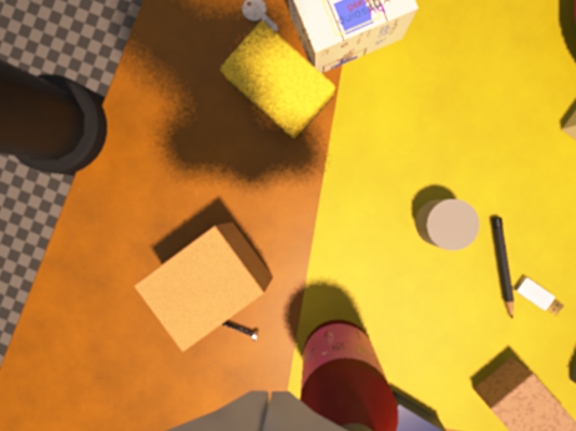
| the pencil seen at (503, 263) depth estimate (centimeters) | 36.5 |
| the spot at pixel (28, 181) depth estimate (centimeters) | 109.6 |
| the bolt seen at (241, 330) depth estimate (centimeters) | 38.3 |
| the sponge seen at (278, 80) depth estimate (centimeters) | 35.4 |
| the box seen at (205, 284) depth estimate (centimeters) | 31.9 |
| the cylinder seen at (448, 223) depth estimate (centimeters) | 33.7 |
